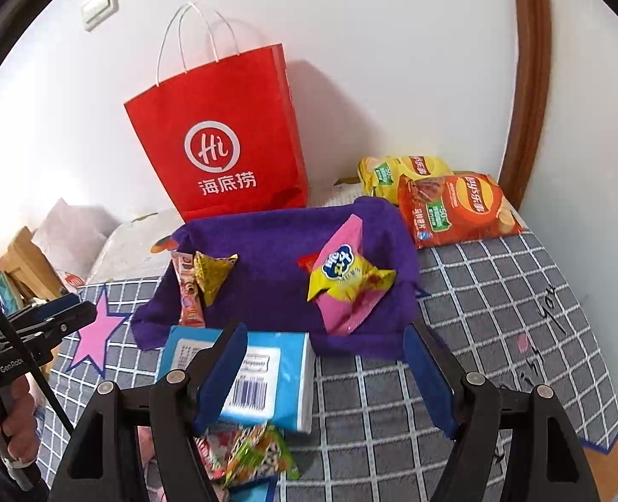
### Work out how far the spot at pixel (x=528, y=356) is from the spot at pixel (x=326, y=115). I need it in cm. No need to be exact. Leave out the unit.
48

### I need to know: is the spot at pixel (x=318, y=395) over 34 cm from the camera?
no

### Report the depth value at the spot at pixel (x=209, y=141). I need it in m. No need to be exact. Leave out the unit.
0.32

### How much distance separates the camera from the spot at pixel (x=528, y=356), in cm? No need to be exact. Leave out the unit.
20

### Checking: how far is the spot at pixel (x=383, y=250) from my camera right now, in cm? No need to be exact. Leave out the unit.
34

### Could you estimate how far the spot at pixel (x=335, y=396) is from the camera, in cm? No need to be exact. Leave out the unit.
23

